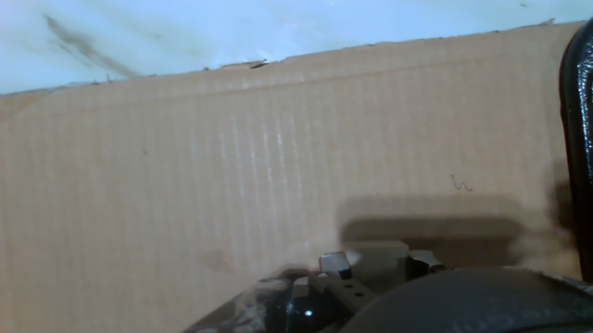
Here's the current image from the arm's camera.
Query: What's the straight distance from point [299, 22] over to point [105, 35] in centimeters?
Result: 11.0
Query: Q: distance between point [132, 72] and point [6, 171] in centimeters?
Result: 8.7
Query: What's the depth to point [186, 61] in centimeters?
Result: 23.5
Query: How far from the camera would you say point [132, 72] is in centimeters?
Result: 23.6
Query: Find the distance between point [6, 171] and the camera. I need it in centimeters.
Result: 23.1
